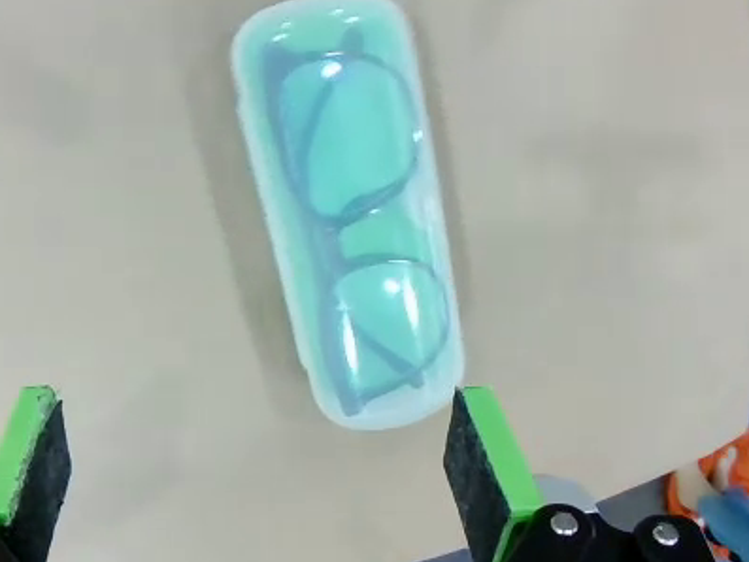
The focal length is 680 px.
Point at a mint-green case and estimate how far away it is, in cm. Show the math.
Position in the image: (332, 114)
Endpoints: (268, 226), (439, 194)
Size in pixels = √((439 − 268)² + (226 − 194)²) = 174 px
Actual size ≈ 6.2 cm
Distance from the camera = focal length × actual size ÷ size in pixels = 680 × 6.2 ÷ 174 = 24.2 cm
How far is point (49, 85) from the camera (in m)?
0.234
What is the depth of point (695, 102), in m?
0.261
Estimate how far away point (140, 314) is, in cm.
26.3
